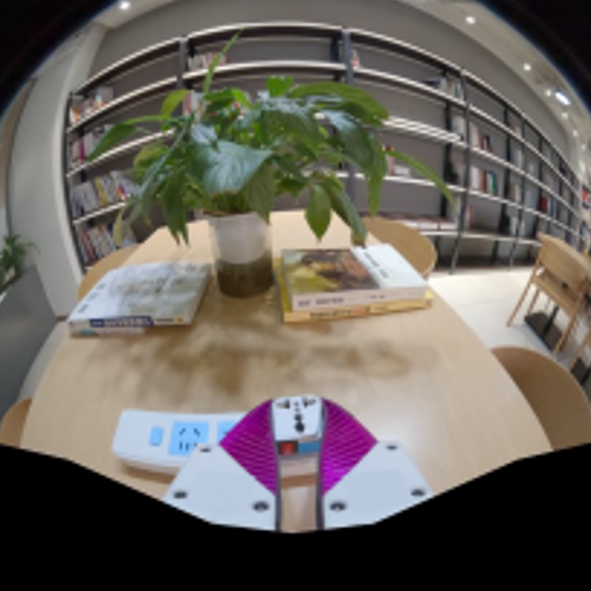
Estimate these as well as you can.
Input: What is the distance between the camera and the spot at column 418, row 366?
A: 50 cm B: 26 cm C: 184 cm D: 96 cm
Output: B
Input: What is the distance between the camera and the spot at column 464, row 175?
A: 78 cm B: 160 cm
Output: B
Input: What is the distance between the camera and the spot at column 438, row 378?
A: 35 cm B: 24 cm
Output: B
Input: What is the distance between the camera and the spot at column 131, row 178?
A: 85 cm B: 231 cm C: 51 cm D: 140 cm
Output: D
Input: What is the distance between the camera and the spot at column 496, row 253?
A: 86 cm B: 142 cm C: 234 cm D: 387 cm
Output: C
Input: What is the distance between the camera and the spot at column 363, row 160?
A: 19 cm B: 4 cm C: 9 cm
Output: A
